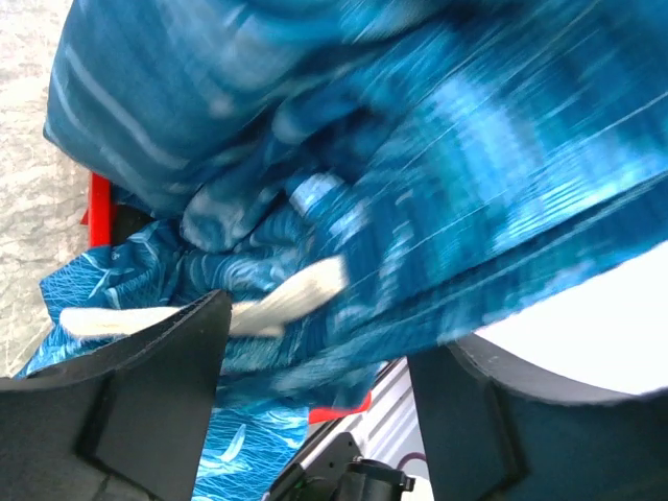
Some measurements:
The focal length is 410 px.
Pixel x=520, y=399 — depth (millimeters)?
60 mm
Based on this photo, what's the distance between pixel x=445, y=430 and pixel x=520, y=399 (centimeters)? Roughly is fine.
4 cm
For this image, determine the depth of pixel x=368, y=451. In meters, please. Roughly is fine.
0.54 m
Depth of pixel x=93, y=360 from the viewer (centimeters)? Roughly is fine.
8 cm
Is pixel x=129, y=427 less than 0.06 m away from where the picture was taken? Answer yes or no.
No
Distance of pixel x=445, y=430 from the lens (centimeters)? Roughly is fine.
9 cm
